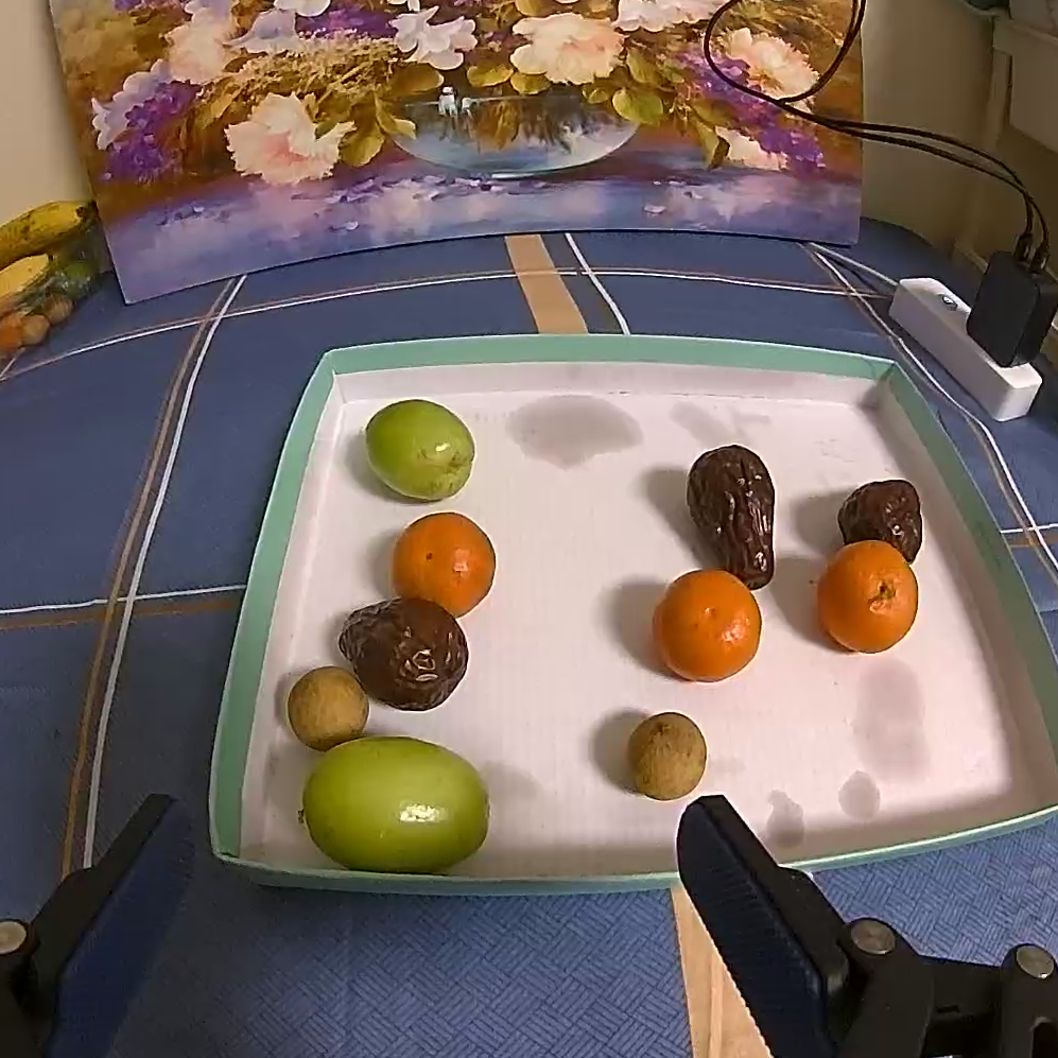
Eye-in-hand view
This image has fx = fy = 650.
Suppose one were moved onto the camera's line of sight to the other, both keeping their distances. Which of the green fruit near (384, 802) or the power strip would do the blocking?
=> The green fruit.
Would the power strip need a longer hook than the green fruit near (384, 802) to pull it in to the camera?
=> Yes.
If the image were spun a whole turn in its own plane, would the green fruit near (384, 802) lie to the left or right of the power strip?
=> Left.
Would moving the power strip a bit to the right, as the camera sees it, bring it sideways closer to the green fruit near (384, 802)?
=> No.
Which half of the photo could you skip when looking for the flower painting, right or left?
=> Right.
